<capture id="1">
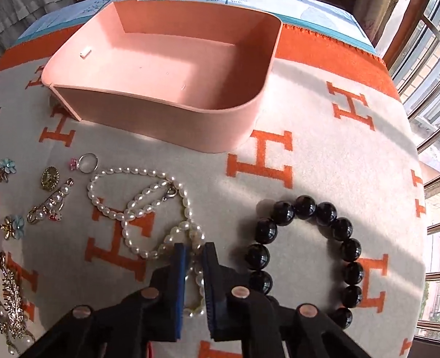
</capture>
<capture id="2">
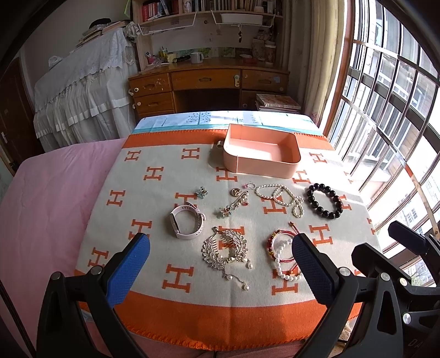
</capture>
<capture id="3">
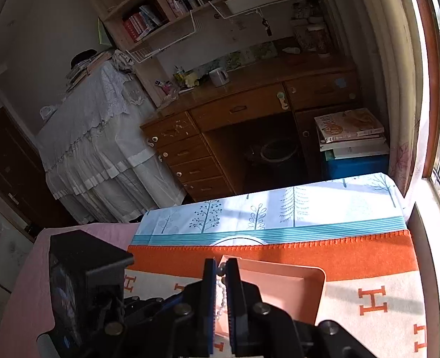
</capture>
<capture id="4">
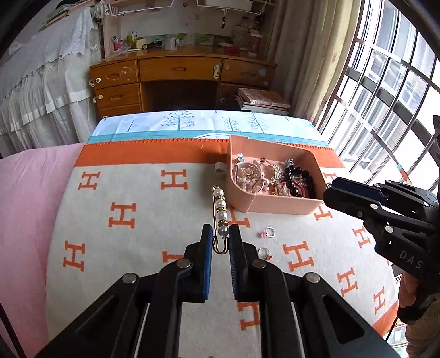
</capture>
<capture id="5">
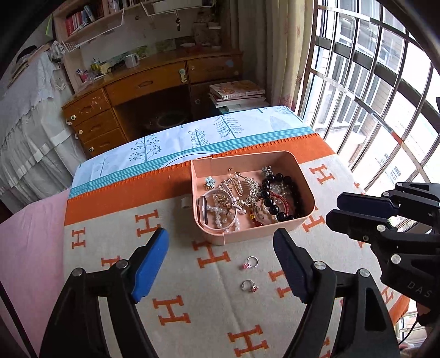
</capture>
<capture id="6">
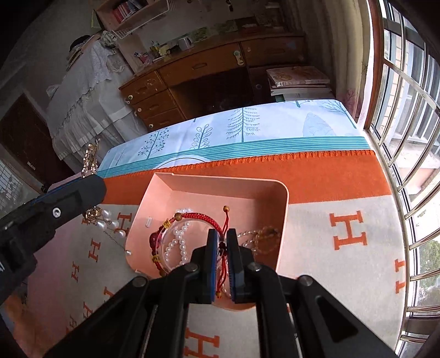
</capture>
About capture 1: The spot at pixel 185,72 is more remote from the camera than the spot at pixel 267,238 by 2.2 in.
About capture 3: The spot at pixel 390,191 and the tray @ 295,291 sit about 10.8 in from each other.
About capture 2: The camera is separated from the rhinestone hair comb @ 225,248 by 10.6 in.
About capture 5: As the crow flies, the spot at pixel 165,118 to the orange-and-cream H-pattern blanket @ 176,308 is 50.5 in.
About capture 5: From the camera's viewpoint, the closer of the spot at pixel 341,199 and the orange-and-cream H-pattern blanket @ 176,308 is the spot at pixel 341,199.
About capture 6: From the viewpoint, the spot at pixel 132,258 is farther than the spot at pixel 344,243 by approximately 1.3 in.
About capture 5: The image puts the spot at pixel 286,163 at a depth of 11.2 in.
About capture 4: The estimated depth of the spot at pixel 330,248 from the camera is 9.4 in.
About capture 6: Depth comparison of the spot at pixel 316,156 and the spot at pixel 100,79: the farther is the spot at pixel 100,79.
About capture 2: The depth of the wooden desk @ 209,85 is 40.7 in.
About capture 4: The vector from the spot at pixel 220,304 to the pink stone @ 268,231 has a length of 5.0 in.
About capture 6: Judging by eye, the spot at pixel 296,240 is 6.5 in from the camera.
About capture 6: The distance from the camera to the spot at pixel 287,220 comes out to 7.1 in.
